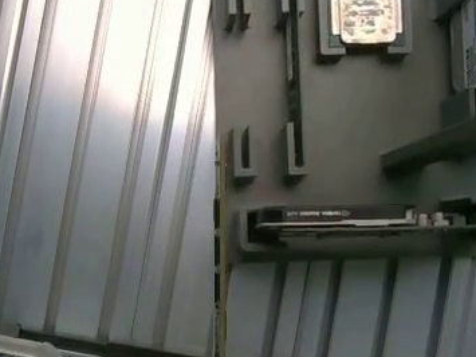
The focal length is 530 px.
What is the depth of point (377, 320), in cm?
38.2
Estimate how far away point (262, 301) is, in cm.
38.2
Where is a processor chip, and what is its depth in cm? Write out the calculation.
Position in the image: (368, 6)
Edge pixels: (337, 13), (398, 13)
Apparent size = 398 - 337 = 61 px
Physical size ≈ 4.3 cm
Depth = focal length * physical size / apparent size = 530 * 4.3 / 61 = 37.4 cm
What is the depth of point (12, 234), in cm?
38.0
